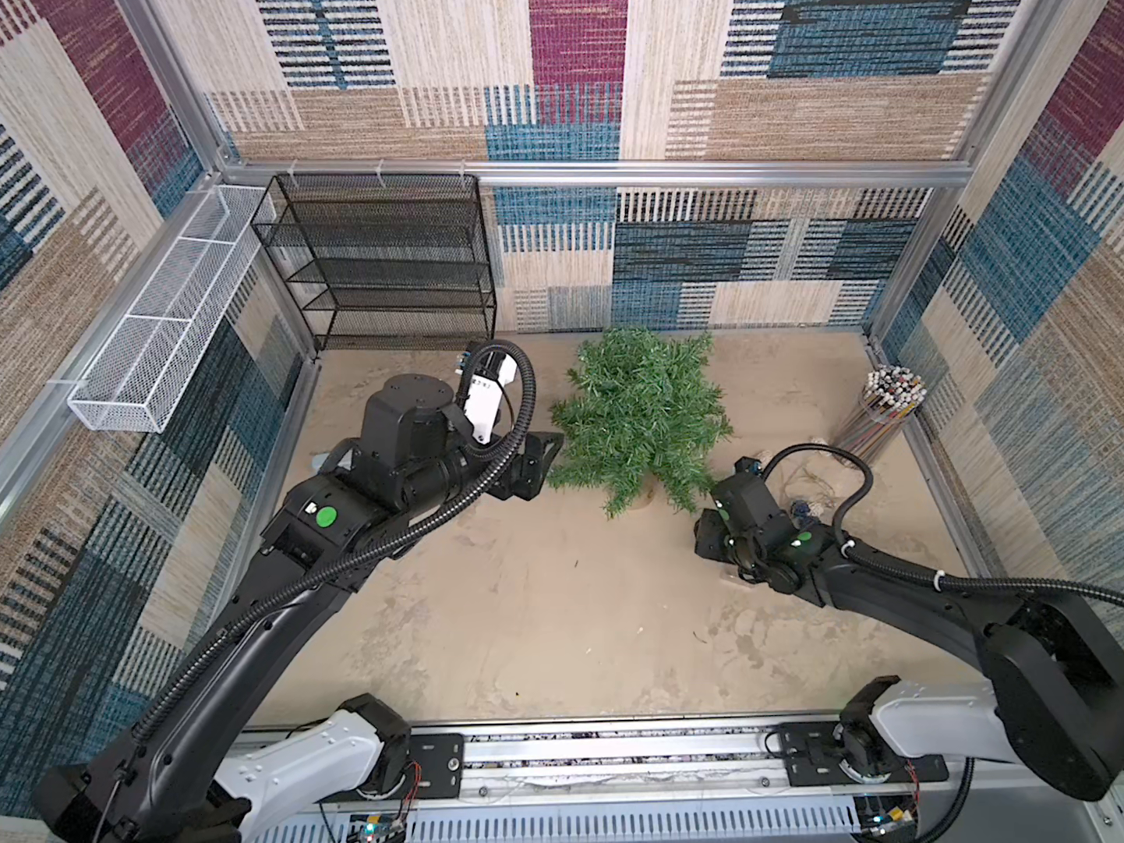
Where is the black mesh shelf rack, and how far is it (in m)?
(351, 251), 1.105 m
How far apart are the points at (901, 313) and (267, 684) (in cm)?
122.7
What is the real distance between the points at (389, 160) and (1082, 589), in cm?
99.9
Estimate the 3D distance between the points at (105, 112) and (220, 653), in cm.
71.2
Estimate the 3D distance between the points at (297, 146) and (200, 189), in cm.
15.9
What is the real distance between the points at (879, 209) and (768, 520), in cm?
68.7
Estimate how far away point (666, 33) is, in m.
0.819
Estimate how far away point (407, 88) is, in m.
0.872
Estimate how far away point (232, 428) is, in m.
0.996
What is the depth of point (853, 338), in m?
1.237
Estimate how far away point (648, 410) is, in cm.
74.5
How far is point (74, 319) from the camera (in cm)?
68.5
